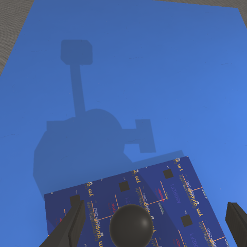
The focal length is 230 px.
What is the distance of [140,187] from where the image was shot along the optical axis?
0.348 m

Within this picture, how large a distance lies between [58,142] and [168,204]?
218 millimetres

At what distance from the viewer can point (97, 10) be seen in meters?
0.645

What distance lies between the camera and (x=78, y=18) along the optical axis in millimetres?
619

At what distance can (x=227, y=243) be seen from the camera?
12.08 inches

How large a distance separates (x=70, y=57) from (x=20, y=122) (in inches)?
7.59

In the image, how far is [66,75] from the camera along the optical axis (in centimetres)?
50.3

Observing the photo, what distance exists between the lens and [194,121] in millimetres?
449

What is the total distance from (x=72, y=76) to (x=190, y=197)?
0.343 meters

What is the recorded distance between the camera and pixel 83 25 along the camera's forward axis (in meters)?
0.603

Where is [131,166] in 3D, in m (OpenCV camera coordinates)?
(0.014, 0.075, 0.393)

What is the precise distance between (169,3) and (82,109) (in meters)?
0.468

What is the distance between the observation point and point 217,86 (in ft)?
1.654

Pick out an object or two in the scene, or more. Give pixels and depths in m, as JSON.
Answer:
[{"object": "ball", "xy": [131, 227], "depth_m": 0.265}, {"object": "book", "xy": [150, 190], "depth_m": 0.345}]

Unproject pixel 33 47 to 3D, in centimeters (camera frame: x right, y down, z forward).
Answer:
(-21.0, -17.7, 54.8)
